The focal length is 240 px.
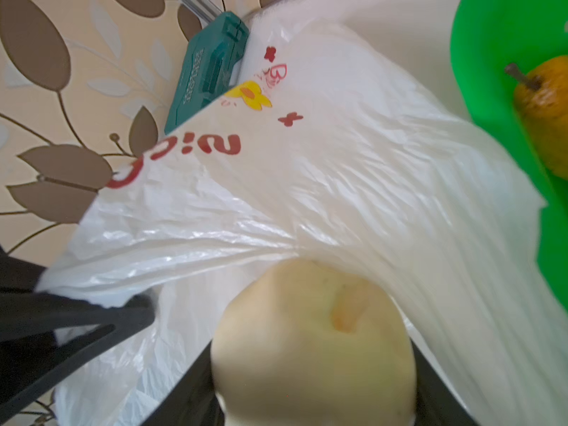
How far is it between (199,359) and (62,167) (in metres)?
0.62

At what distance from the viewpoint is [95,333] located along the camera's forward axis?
0.485 feet

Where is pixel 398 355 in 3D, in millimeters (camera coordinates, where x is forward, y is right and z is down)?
(72, 36, 41)

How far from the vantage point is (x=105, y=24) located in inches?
20.47

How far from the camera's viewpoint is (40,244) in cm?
53.1

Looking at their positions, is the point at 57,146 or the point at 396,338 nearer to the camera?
the point at 396,338

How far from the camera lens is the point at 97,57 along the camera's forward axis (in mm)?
523

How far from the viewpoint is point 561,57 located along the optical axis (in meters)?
0.14

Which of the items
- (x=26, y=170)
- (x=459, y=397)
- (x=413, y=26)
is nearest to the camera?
(x=459, y=397)

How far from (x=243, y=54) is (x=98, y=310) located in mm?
515

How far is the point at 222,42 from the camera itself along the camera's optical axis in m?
0.49

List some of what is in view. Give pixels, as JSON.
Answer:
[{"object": "pale cream pear", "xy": [313, 351]}]

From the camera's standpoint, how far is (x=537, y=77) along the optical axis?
0.473ft

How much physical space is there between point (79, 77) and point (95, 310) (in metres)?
0.56

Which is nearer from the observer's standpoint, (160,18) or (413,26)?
(413,26)

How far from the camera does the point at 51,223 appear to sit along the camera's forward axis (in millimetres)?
535

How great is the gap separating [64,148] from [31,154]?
0.156 feet

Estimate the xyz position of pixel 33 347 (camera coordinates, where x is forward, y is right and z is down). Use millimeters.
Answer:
(141, -132, 66)
